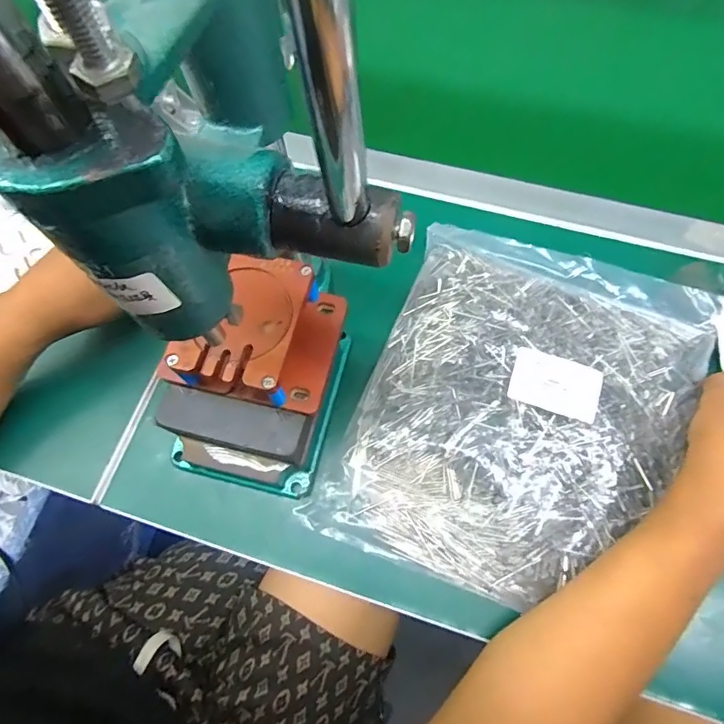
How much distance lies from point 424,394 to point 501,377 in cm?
5.8

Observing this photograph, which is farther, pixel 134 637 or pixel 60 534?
pixel 60 534

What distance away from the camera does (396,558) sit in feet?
1.08

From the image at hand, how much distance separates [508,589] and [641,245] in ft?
1.04

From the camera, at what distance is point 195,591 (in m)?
0.47

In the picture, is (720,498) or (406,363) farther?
(406,363)

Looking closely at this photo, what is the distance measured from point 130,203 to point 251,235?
42 mm

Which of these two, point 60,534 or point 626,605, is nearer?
point 626,605

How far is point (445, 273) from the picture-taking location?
0.40 meters

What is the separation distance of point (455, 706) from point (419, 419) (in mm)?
184

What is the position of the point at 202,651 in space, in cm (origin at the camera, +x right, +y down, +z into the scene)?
(-15.4, 28.0, 45.3)

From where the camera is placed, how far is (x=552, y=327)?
1.189ft

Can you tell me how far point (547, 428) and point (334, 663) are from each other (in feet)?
0.91

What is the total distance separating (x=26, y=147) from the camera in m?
0.13

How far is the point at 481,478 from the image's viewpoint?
1.100 ft

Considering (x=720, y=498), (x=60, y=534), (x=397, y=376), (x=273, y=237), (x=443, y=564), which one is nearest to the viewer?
(x=273, y=237)

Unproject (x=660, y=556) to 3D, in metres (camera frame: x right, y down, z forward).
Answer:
(0.172, 0.112, 0.269)

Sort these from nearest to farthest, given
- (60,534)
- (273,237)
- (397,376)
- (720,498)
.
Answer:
1. (273,237)
2. (720,498)
3. (397,376)
4. (60,534)

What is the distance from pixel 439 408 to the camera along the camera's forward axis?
0.35 meters

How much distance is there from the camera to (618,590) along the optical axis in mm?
273

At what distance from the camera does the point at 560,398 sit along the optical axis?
328mm

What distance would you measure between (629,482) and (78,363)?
442mm

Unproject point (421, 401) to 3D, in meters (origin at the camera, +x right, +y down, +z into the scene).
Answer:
(0.045, 0.030, 0.356)
